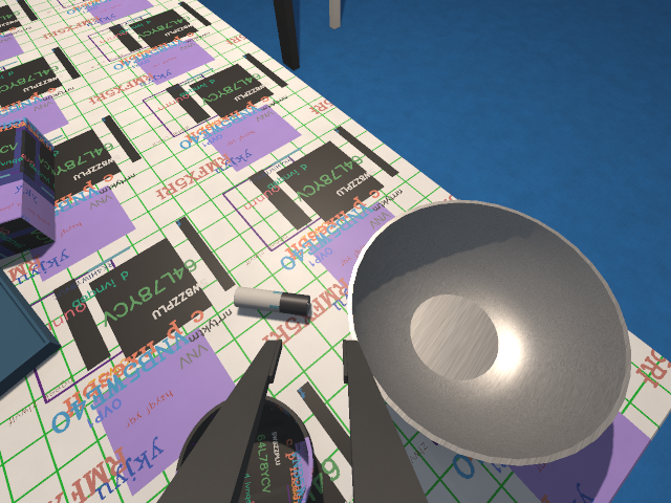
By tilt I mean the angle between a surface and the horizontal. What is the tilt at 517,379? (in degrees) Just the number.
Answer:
39
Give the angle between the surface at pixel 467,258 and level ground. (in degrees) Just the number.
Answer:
49
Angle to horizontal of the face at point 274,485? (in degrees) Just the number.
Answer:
0
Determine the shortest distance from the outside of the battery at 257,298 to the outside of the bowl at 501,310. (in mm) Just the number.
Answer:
50
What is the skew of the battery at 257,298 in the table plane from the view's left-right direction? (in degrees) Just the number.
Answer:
8
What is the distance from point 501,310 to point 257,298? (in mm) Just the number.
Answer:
212
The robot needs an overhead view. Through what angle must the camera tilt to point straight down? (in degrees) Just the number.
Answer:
30
